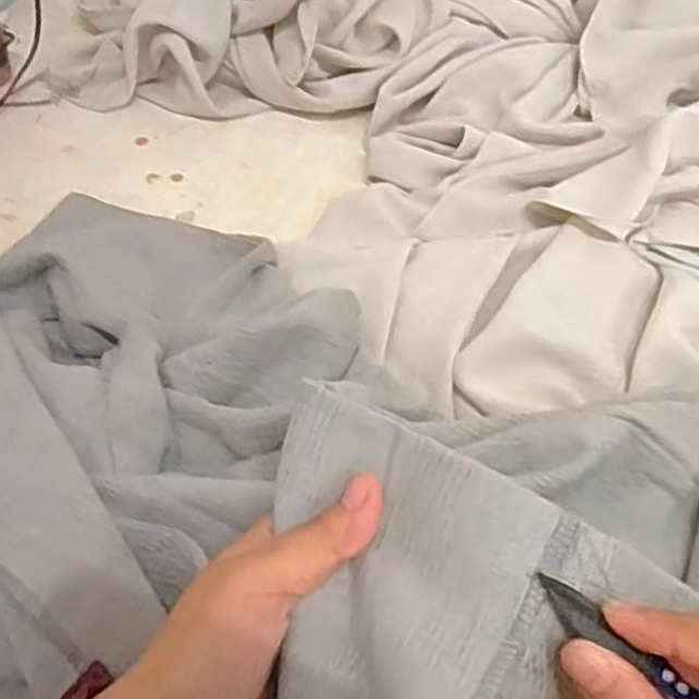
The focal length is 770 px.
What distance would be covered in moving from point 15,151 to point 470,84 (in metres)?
0.35

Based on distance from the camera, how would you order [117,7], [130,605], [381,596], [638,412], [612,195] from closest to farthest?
1. [381,596]
2. [130,605]
3. [638,412]
4. [612,195]
5. [117,7]

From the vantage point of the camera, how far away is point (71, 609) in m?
0.28

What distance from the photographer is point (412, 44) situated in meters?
0.58

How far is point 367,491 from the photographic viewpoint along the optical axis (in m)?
0.26

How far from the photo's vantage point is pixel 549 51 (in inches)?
22.62

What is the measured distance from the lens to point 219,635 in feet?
0.80

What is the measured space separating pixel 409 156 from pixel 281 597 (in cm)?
36.0

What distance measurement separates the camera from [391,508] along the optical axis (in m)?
0.27

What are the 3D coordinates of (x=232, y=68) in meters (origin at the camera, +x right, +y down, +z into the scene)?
(-0.096, -0.230, 0.603)

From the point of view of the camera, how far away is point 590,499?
1.110 feet

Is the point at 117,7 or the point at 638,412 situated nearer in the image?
the point at 638,412

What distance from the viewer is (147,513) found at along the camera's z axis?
31.3 cm

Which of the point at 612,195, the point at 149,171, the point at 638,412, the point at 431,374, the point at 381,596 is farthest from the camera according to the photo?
the point at 149,171

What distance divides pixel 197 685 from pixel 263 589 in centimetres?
3.5

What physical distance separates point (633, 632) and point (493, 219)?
11.81 inches

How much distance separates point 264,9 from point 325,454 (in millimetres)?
432

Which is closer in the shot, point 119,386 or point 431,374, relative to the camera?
point 119,386

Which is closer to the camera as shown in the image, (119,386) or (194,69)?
(119,386)

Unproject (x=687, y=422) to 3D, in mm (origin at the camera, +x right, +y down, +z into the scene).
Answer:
(138, 29, 349)

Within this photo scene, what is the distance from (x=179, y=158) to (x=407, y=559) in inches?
15.84

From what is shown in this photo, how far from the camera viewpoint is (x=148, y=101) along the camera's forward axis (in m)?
0.61

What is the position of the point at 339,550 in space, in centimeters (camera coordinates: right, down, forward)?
(-0.5, 6.3, 25.5)
